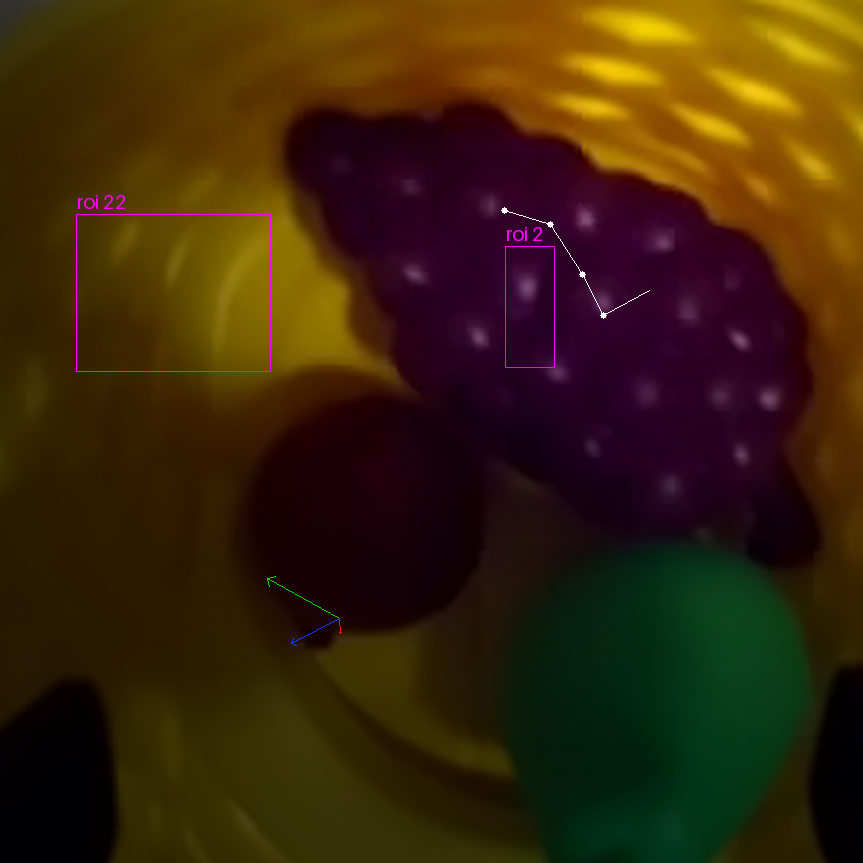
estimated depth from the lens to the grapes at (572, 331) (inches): 8.7
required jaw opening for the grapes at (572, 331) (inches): 2.5
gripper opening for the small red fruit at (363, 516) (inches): 2.1
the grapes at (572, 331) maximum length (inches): 5.0
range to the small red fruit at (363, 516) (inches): 9.2
